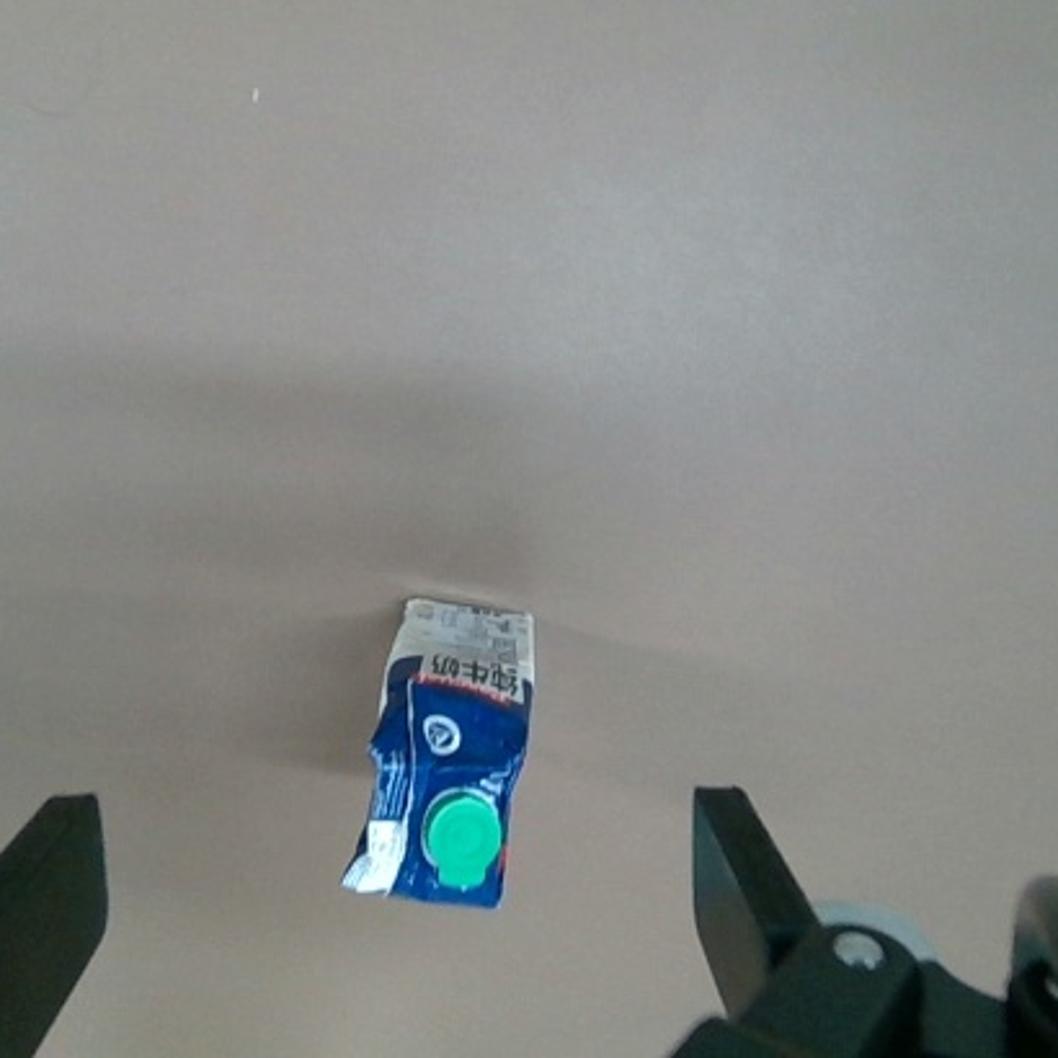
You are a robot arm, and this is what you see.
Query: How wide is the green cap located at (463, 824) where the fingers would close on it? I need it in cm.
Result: 3.2 centimeters
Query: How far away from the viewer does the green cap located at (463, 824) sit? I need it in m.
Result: 0.409 meters
